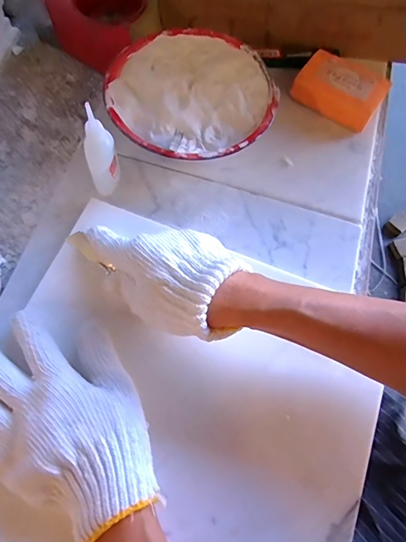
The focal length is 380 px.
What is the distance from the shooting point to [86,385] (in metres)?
0.269

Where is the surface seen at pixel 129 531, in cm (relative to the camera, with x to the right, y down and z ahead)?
(-4.4, 15.5, 22.8)

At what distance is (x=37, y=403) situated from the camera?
0.859 ft

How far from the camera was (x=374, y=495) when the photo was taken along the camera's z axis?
40.5cm

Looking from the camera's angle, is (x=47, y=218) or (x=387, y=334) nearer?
(x=387, y=334)

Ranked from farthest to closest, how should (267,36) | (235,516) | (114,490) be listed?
(267,36) > (235,516) > (114,490)

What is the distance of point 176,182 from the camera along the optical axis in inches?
15.48

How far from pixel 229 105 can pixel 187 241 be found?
0.172 m

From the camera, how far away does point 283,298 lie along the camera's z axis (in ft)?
0.831

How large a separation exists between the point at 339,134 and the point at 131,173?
23.9 cm

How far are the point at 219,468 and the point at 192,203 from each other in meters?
0.240

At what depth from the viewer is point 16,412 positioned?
0.869 ft

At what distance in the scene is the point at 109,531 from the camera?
0.230m

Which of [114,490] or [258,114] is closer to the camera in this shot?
[114,490]

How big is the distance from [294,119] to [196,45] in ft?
0.436

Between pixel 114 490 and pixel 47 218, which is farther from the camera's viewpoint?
pixel 47 218

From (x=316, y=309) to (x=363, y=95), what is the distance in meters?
0.286

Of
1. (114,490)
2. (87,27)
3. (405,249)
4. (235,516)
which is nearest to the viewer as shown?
(114,490)

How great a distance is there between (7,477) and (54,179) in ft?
0.902

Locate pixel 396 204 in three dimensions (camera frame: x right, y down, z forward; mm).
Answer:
(670, -229, 1321)

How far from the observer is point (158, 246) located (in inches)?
11.07

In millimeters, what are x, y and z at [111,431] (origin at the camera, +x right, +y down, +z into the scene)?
(-61, 107, 255)

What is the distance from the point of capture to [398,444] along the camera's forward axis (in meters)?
0.402
